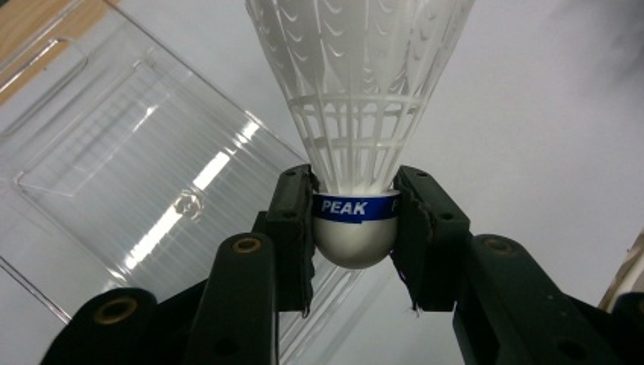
Input: In three-dimensional space, how far apart are the point at (587, 64) and the white plastic shuttlecock near (357, 114) (inches)? No need to be exact. Reply in plain English.
Output: Looks like 14 inches.
Input: Work out how far the point at (224, 157) is from the camera's viewpoint. I need it in inches. No need to be exact. Reply in plain English.
Output: Approximately 11 inches.
Input: distance from the point at (224, 157) to the point at (448, 177) (inches)? No need to be exact. Reply in plain English.
Output: Around 8 inches.
Input: Estimate depth: the white plastic shuttlecock near (357, 114). I need it in inches. No need to be exact. Reply in plain English.
Output: Maybe 3 inches.
Input: From the camera's point of view, is the point at (93, 145) or the point at (609, 98) farther away? Reply in plain English.
Output: The point at (609, 98) is farther.
Input: Along the viewing direction, how far away is the point at (448, 177) (inches)? No need to be exact. Reply in plain English.
Output: 11 inches or so.
Input: I need the actual distance from the point at (609, 98) to the point at (306, 160), not the on-screen one. I need it in inches. No need to be exact. Reply in plain English.
Output: Close to 12 inches.
